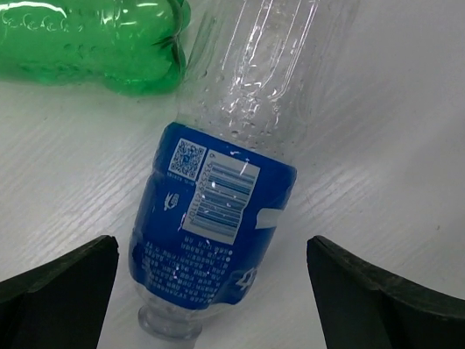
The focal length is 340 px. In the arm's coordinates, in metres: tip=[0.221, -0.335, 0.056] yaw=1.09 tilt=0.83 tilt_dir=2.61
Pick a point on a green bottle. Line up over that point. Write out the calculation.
Green bottle: pixel (75, 34)
Spot straight below the gripper: (212, 241)
Error right in the image ≈ -0.055 m
Error up in the image ≈ 0.086 m
Image right, in the arm's axes = (cos(yaw), sin(yaw)) = (cos(1.09), sin(1.09)) = (0.462, 0.887)
Image up, in the arm's axes = (-sin(yaw), cos(yaw)) = (-0.887, 0.462)
Move = error right * image right + error up * image up = -0.055 * (0.462, 0.887) + 0.086 * (-0.887, 0.462) = (-0.102, -0.009) m
Goal = tip + move = (0.221, -0.335) + (-0.102, -0.009) = (0.119, -0.344) m
Distance to move = sqrt((-0.102)^2 + (-0.009)^2) = 0.102 m
Lined up already (within 0.02 m)? 0.102 >= 0.02, so no
